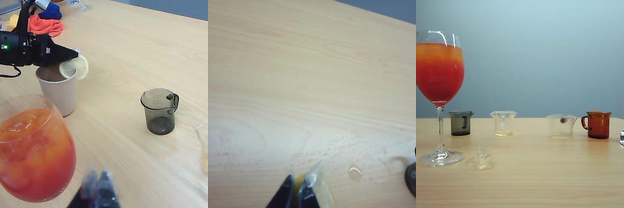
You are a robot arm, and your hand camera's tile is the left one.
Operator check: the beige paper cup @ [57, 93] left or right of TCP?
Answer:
In the photo, the beige paper cup @ [57, 93] is found to the left of the gripper.
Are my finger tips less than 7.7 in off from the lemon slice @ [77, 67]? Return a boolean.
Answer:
false
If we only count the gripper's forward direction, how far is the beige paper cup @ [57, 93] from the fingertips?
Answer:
In the pointing direction, the distance still to close between the jaws and the beige paper cup @ [57, 93] is 35.3 cm.
